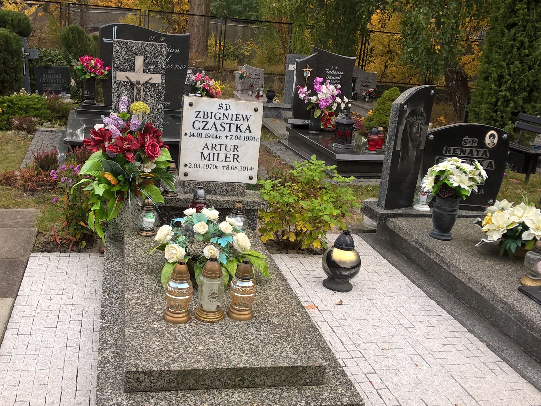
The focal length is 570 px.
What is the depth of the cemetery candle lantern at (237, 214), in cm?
325.4
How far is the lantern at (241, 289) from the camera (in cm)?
226.8
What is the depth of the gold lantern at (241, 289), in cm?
226.8
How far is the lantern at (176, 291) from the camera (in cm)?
220.5
